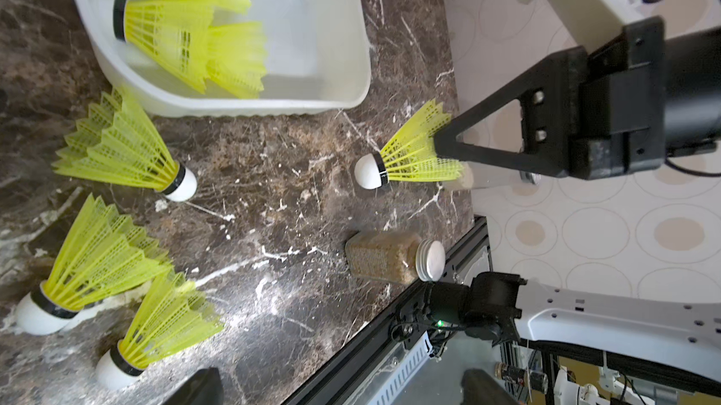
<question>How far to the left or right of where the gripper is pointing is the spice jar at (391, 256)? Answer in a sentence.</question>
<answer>The lateral shift required before the jaws line up with the spice jar at (391, 256) is 6 cm to the right.</answer>
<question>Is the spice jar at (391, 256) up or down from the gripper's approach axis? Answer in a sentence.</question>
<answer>In the end effector's frame, pointing straight at the spice jar at (391, 256) requires the gripper to move down.</answer>
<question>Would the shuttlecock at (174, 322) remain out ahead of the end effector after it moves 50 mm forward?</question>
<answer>Yes.</answer>
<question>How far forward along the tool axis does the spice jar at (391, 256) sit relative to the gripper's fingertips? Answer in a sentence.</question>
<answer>The approach depth from the fingertips to the spice jar at (391, 256) is about 21 cm.</answer>
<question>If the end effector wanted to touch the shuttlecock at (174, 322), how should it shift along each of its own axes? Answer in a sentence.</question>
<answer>The fingertips will meet the shuttlecock at (174, 322) after a gripper-frame move of 11 cm to the left, 6 cm down and 8 cm forward.</answer>
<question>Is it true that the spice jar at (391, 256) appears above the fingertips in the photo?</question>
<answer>Yes.</answer>
